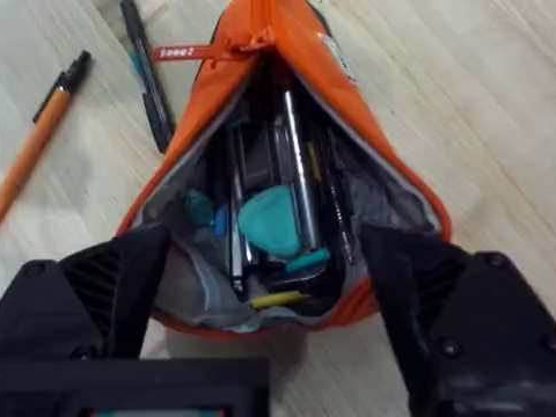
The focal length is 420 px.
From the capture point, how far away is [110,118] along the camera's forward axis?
30.1 cm

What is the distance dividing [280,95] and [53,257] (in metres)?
0.191

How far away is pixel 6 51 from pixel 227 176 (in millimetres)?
214

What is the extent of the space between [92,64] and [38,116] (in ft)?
0.179

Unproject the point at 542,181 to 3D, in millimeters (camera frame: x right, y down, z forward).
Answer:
(165, -17, 271)

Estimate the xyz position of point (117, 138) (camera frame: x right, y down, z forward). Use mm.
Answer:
(-115, -50, 298)

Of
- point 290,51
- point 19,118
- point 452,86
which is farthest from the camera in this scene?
point 19,118

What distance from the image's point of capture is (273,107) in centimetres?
24.9

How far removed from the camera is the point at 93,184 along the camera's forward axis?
0.964 feet

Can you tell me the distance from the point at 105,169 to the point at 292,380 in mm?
189

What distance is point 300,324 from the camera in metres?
0.252

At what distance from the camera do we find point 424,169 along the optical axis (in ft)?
0.912

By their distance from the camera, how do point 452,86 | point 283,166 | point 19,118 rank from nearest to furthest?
point 283,166
point 452,86
point 19,118

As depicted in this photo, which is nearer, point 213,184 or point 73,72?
point 213,184

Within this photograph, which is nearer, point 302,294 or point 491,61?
point 302,294

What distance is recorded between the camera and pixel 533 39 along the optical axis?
0.286 m

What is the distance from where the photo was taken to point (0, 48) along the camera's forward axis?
318mm

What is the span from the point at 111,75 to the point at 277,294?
20.0 centimetres

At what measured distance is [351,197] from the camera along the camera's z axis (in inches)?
9.97

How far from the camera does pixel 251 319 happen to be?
236 mm

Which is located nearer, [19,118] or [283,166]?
[283,166]

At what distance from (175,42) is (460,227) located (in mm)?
235

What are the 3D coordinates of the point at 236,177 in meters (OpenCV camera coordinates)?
(-0.025, -0.018, 0.253)
